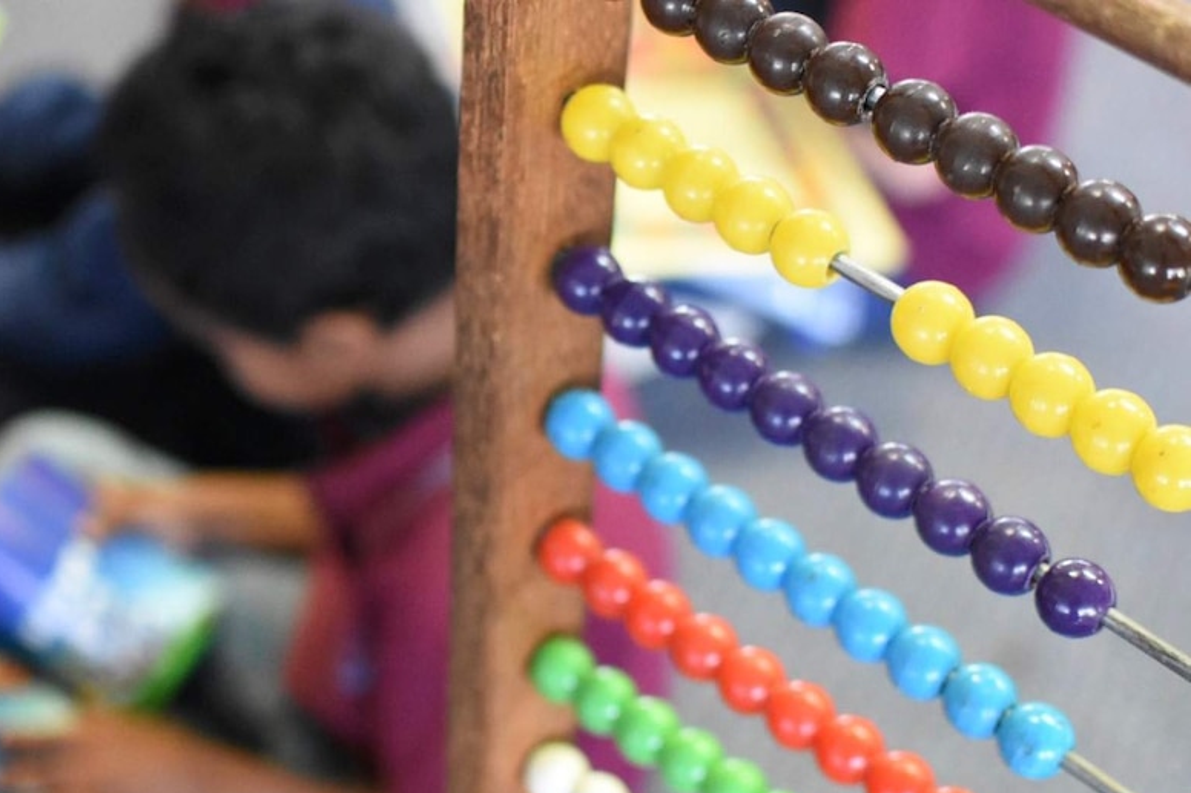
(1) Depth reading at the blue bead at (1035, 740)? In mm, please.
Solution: 608
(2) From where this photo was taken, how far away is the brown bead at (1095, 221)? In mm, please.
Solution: 534
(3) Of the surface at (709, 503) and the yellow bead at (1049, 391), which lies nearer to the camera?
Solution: yellow bead at (1049, 391)
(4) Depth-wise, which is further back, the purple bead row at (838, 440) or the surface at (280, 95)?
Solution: surface at (280, 95)
